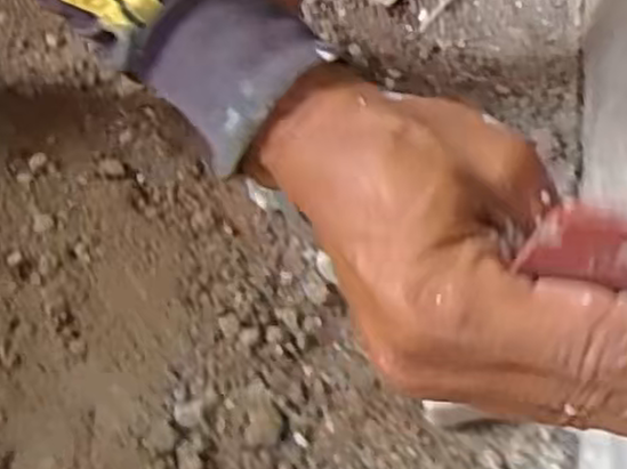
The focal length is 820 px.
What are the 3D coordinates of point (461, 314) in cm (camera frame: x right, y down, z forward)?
(3.8, 2.0, 22.9)

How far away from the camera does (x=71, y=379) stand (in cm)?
66.2

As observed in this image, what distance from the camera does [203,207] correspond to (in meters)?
0.757

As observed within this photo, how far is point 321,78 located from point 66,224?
0.505 meters

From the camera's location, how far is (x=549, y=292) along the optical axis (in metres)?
0.226

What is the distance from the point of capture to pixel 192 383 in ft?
2.184

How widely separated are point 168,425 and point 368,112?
0.440m

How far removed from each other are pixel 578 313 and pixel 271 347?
48.4cm

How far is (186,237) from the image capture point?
741 millimetres

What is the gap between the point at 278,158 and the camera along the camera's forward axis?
0.286 metres

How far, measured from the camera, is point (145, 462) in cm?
63.2

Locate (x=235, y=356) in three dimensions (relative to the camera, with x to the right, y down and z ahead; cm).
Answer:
(-6.5, 9.7, 68.3)

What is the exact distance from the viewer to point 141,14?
0.283m

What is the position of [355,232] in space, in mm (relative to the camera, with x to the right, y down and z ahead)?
(12, -1, 256)

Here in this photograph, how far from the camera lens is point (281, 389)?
0.672 m

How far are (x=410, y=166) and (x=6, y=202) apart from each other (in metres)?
0.572

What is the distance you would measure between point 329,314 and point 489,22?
1.312 ft
